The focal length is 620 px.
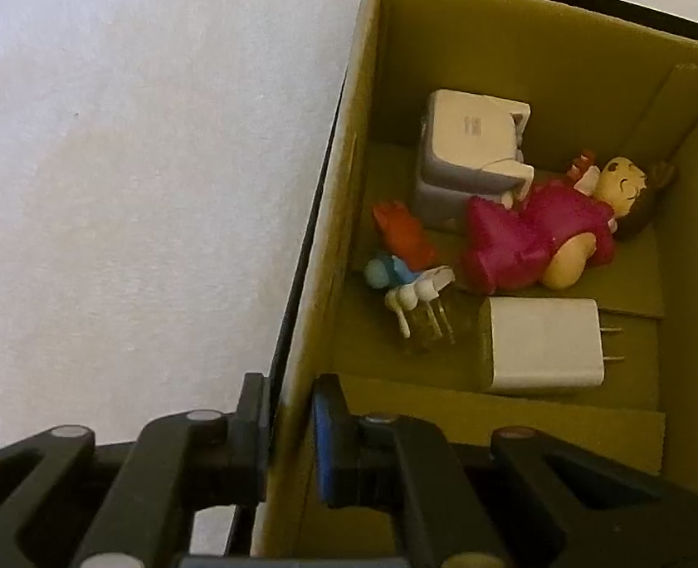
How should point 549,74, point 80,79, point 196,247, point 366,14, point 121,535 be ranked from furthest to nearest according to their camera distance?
point 80,79, point 196,247, point 549,74, point 366,14, point 121,535

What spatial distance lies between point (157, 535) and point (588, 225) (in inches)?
8.07

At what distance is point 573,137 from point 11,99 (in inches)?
11.40

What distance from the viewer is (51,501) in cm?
7.0

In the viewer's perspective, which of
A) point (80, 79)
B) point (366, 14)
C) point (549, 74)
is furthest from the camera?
point (80, 79)

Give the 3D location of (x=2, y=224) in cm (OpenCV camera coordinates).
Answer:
(-16.7, -2.7, 26.4)

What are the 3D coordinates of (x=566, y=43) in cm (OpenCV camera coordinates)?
(8.5, -9.0, 21.3)

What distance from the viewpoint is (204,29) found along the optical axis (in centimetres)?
31.4

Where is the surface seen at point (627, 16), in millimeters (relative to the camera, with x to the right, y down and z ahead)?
(164, -149, 306)

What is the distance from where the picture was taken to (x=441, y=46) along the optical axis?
0.731ft

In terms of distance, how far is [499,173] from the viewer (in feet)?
0.732

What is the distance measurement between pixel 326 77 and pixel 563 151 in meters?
0.124

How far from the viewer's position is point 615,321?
0.248 m

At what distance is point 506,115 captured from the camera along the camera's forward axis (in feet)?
0.766

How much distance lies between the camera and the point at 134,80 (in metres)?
0.298

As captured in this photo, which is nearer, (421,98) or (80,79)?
(421,98)

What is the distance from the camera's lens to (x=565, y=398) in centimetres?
23.6

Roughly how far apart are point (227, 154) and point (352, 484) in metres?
0.214

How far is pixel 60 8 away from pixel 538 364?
330 mm

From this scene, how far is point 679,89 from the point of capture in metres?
0.217

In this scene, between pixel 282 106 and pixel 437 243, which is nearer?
pixel 437 243

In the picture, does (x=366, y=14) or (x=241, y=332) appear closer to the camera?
(x=366, y=14)

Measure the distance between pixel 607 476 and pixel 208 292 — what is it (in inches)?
7.98
